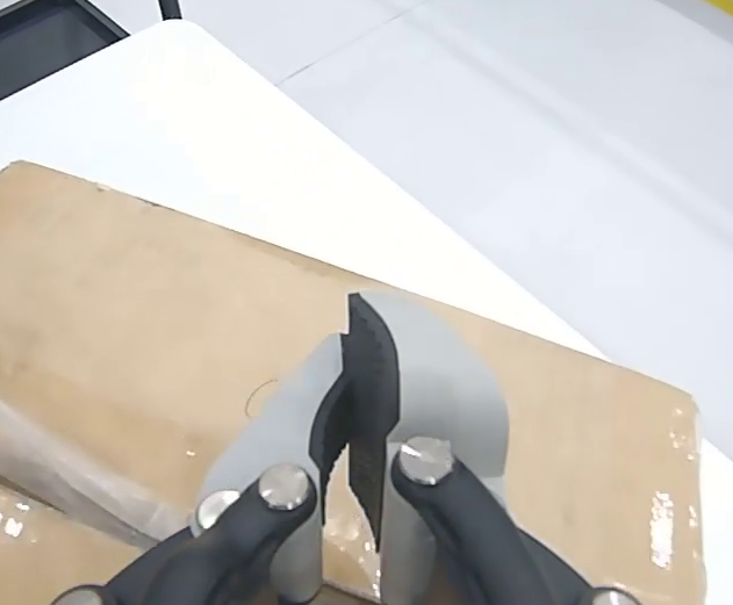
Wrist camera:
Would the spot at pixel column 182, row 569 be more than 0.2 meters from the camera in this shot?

no

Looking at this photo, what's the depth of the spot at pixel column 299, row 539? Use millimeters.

81 millimeters

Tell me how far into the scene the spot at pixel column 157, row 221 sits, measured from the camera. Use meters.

0.24 meters

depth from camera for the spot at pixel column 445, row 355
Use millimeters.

93 millimeters

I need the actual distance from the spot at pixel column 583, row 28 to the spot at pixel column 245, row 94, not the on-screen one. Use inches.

50 inches

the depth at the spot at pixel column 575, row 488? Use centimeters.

19 centimeters

